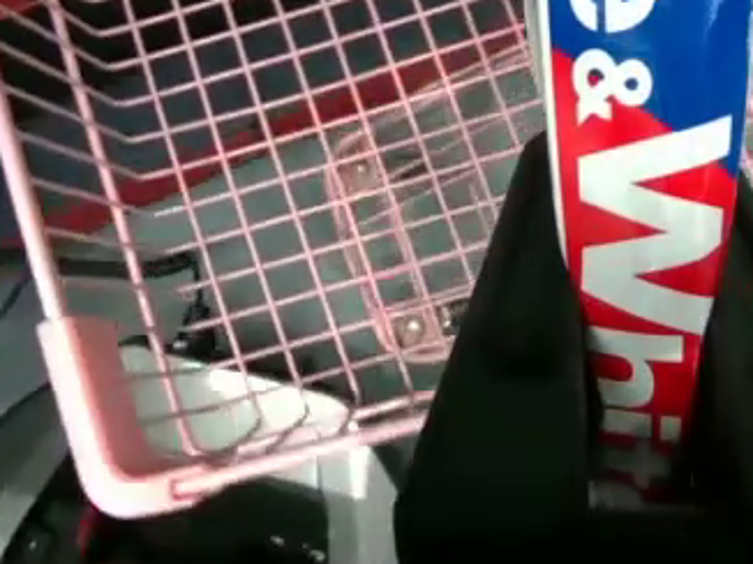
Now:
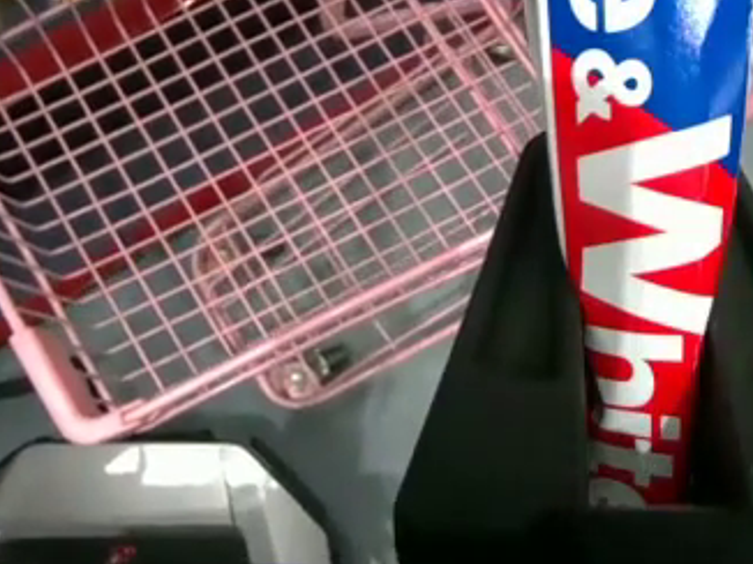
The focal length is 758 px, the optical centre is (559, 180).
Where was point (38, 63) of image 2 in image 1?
out of view
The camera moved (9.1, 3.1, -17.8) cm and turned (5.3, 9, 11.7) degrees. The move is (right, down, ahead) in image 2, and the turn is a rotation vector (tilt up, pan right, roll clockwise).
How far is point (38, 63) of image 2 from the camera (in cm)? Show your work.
Match in image 1: out of view, so can't triangulate
Depth: about 68.1 cm
